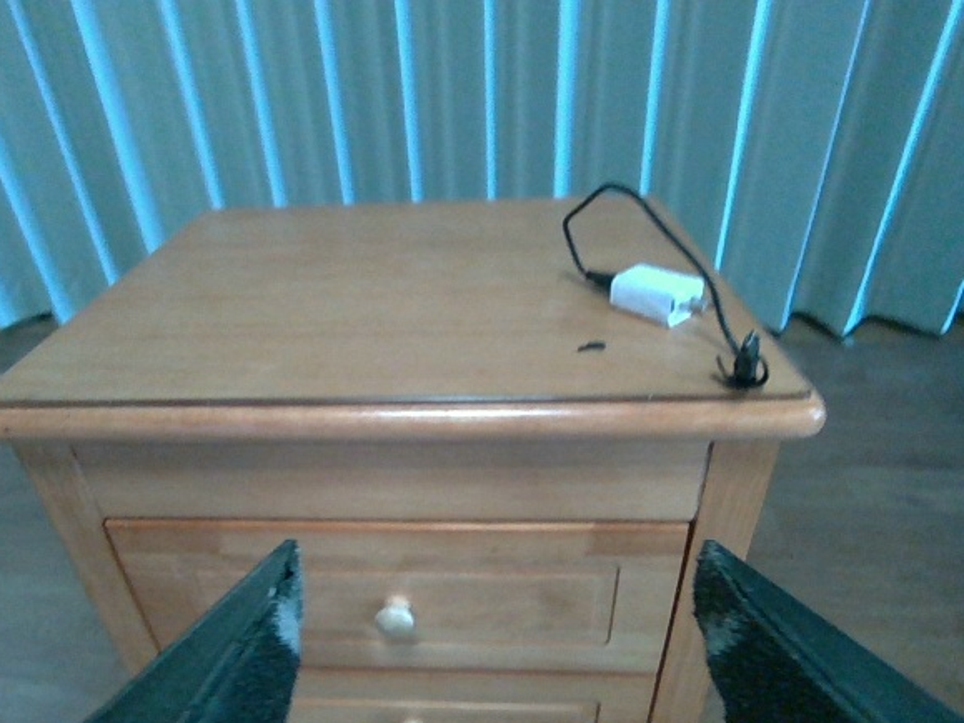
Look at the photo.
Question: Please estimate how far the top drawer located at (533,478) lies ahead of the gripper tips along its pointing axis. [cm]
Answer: 23.7cm

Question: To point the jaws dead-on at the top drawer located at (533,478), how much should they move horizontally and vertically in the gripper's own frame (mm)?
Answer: Right by 50mm / down by 159mm

